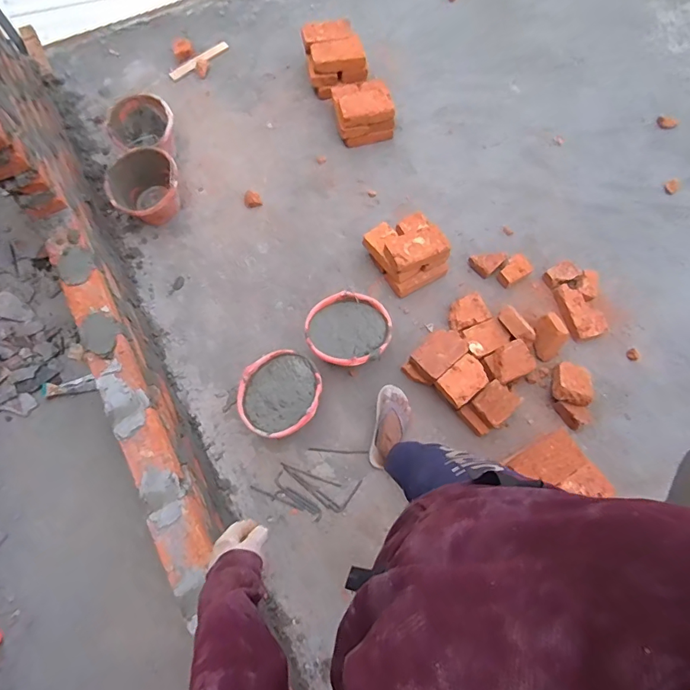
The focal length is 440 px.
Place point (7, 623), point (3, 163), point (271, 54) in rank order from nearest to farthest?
point (3, 163)
point (7, 623)
point (271, 54)

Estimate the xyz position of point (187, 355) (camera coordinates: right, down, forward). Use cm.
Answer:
(-51.8, 3.4, 146.2)

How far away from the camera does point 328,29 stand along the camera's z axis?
5.492 ft

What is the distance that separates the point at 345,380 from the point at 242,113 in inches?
44.42

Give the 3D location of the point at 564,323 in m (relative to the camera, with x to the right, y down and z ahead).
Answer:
(0.703, -0.068, 1.426)

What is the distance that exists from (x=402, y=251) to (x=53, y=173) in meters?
1.067

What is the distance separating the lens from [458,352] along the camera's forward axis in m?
1.327

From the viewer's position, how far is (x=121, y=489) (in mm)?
1382

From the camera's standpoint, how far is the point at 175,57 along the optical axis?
1.801m

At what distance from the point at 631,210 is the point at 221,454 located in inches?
66.40

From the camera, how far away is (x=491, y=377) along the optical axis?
4.542 feet

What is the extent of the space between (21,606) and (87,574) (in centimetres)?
17.4

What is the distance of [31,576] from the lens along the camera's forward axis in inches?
50.14

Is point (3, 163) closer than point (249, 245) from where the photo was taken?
Yes

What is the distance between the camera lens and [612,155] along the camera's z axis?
1.714m

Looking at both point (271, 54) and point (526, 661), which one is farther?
point (271, 54)

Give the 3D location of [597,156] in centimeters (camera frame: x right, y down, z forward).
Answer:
(97.3, -72.6, 171.3)

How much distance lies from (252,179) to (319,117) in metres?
0.372

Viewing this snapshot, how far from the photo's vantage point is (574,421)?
4.560ft

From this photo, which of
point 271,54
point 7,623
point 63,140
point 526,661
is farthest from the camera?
point 271,54

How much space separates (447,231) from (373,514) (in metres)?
1.018

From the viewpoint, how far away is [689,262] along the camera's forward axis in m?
1.599
